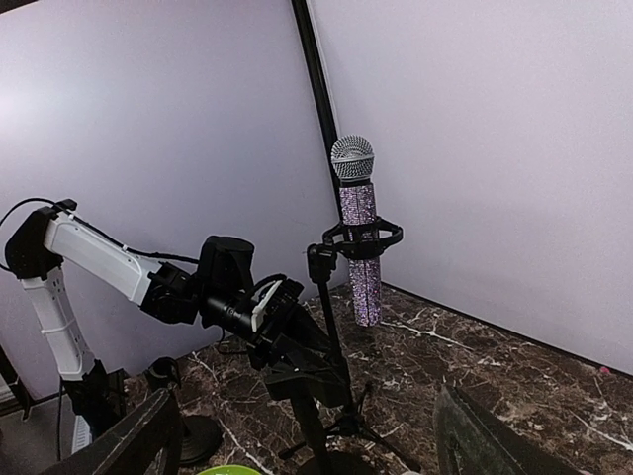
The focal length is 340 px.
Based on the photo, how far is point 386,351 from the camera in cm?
62.9

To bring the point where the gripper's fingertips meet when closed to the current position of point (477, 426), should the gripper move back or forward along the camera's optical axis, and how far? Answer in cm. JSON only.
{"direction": "back", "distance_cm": 2.4}

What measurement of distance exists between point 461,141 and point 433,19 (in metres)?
0.240

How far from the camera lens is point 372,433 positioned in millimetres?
440

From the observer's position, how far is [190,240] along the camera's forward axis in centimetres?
77.9

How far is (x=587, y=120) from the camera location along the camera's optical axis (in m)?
0.354

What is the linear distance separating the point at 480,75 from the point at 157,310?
0.633 metres

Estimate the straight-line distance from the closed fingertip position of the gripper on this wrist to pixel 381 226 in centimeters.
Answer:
32.0

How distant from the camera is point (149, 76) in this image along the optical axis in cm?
66.5

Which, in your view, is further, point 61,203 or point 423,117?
point 423,117

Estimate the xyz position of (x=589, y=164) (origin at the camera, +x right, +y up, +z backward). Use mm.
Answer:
(420, 109, -375)

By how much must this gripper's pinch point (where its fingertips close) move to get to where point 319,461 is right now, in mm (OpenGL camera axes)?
(15, -214, -251)

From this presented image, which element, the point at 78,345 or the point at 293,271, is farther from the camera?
the point at 293,271

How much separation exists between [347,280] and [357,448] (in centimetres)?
63.3

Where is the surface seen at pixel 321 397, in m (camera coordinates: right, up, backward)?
(0.013, -0.145, -0.288)

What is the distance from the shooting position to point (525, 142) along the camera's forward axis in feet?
1.517

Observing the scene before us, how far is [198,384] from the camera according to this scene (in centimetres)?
63.9

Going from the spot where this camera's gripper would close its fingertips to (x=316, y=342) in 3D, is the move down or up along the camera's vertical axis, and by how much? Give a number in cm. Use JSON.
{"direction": "down", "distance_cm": 8.3}

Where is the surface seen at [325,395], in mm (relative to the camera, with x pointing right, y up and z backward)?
(17, -142, -284)

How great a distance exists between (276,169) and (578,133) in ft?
2.254

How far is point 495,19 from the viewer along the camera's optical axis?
0.414 metres

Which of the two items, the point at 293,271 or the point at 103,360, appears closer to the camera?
the point at 103,360

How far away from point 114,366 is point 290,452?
540mm

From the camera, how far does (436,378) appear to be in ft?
1.704

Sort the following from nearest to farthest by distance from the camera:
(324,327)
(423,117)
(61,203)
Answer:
(61,203), (423,117), (324,327)

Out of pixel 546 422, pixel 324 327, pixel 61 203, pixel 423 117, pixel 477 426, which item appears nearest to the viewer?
pixel 477 426

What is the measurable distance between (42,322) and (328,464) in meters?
0.481
